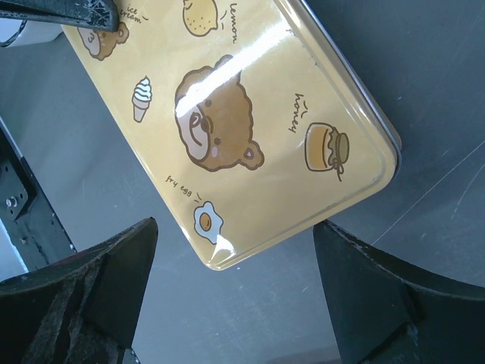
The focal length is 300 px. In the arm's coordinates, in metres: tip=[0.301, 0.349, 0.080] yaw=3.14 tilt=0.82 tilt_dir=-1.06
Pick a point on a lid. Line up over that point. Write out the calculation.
Lid: pixel (248, 123)
Where the gripper would land: (238, 223)
Offset right in the image ≈ 0.006 m
Offset up in the image ≈ 0.050 m
Image right, in the arm's axes = (cos(yaw), sin(yaw)) = (cos(3.14), sin(3.14)) = (-1.000, 0.002)
Image up, in the arm's axes = (-sin(yaw), cos(yaw)) = (-0.002, -1.000)
Move = offset right × image right + offset up × image up = 0.006 × (-1.000, 0.002) + 0.050 × (-0.002, -1.000) = (-0.006, -0.050) m
New position = tip + move = (0.301, 0.349) + (-0.006, -0.050) = (0.295, 0.299) m
Length of the move = √((-0.006)² + (-0.050)²) = 0.050 m
Already lined up (within 0.02 m)? 0.050 ≥ 0.02, so no
